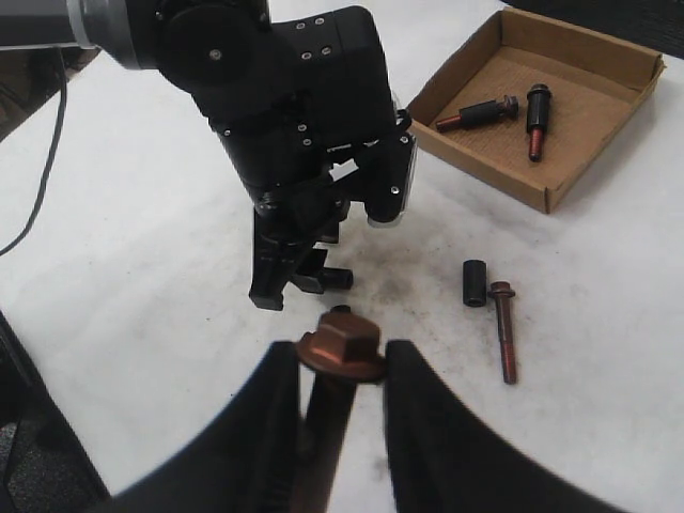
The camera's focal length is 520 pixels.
the cardboard box at (487, 160) depth value (mm) = 429
the cardboard box at (487, 160)–the point at (98, 450) distance (mm) = 419
real distance the point at (17, 62) to the point at (663, 433) (mm) = 2181
distance between the point at (117, 68) and the point at (576, 410) (mm) = 706
